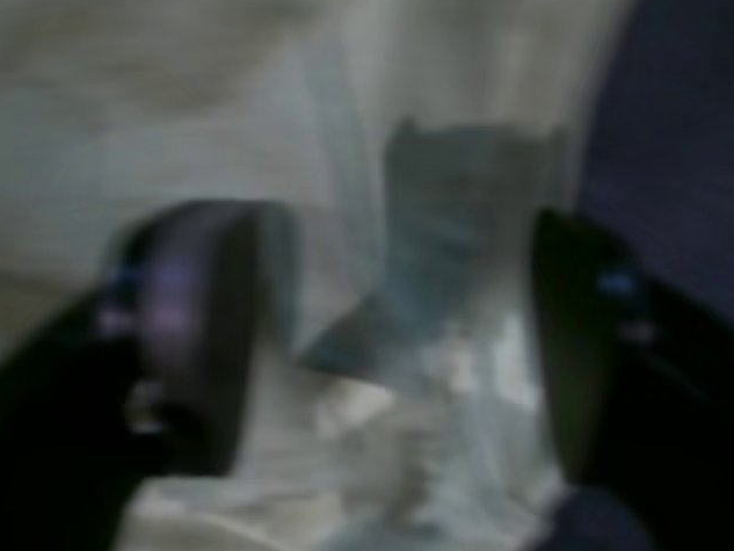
1. Between the surface at column 601, row 92 and the surface at column 343, row 443, what's closest to the camera?
the surface at column 601, row 92
2. which one is more distant the surface at column 727, row 307 or the surface at column 575, row 24
the surface at column 727, row 307
3. From where this photo was taken, how far away is the surface at column 371, row 244?
148 millimetres
4. The surface at column 343, row 443 from the surface at column 371, row 244, distance?
57 millimetres
5. is the camera less than 60 millimetres away from the surface at column 226, row 138
no
